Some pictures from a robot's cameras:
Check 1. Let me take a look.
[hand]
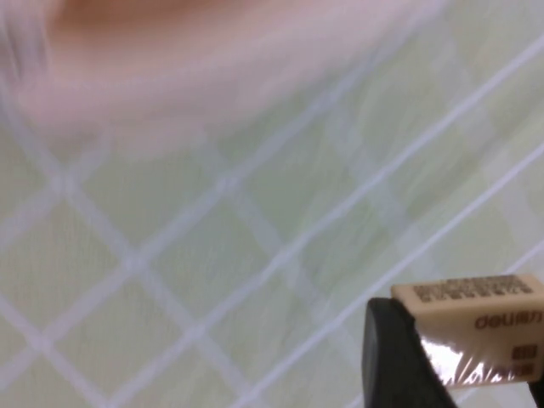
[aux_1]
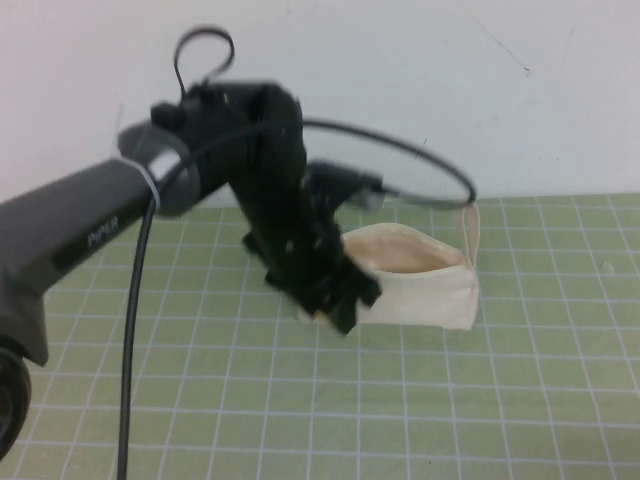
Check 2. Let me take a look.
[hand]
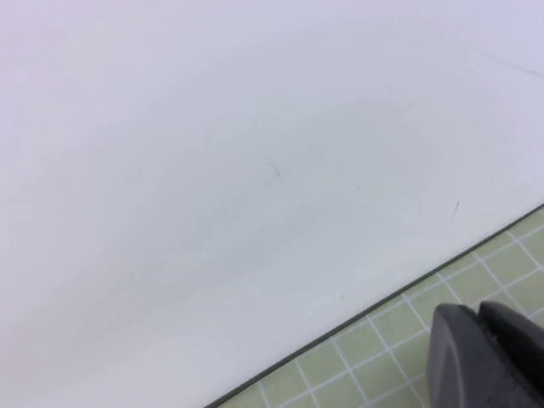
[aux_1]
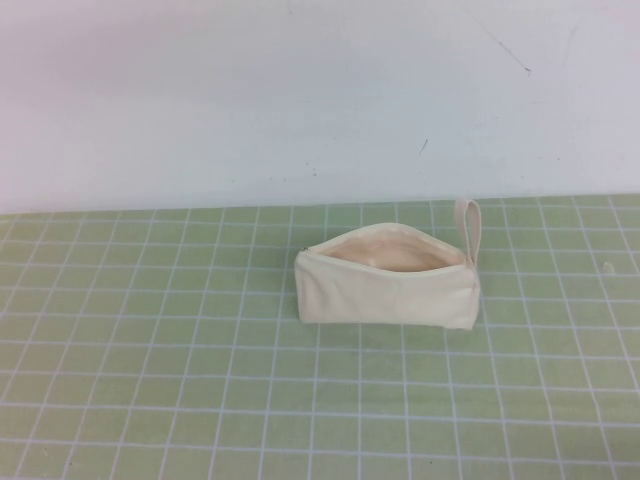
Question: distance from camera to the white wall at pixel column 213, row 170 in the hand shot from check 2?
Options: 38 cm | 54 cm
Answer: 38 cm

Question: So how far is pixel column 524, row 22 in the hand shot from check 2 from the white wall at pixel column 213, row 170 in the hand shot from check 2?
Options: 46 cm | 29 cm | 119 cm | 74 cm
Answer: 29 cm

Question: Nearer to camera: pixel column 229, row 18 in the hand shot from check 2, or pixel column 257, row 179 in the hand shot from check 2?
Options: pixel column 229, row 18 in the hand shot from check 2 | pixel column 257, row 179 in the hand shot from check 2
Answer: pixel column 229, row 18 in the hand shot from check 2

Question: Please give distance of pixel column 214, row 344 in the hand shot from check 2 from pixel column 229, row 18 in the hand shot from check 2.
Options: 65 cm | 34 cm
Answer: 34 cm

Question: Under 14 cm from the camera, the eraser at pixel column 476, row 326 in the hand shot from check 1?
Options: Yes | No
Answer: Yes

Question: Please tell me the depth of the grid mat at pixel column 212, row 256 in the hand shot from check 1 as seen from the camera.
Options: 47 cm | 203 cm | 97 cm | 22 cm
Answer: 22 cm

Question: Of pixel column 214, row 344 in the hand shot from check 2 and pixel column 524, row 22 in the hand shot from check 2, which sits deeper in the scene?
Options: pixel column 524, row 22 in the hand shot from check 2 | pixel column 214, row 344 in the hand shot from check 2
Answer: pixel column 214, row 344 in the hand shot from check 2

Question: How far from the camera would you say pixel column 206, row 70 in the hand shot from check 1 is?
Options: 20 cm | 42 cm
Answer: 20 cm

